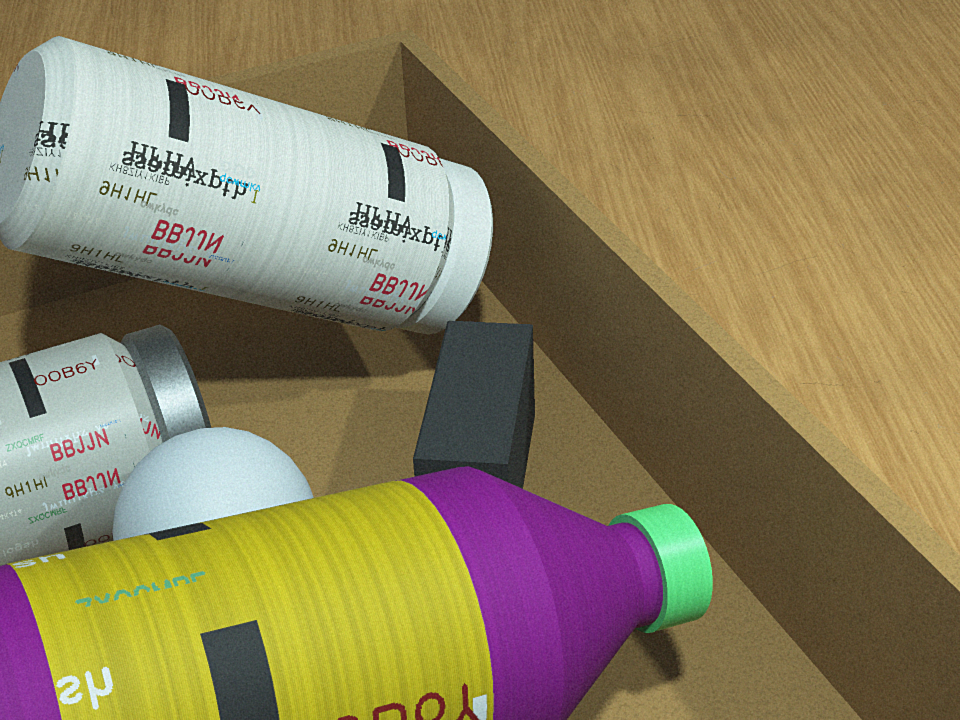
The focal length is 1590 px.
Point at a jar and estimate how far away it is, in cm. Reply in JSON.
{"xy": [234, 194], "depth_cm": 46.3}
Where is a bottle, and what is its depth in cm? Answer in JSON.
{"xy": [348, 609], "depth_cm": 33.0}
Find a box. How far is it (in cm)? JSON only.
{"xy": [480, 402], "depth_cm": 48.7}
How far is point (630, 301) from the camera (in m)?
0.491
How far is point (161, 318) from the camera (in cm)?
59.8
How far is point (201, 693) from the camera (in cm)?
31.4
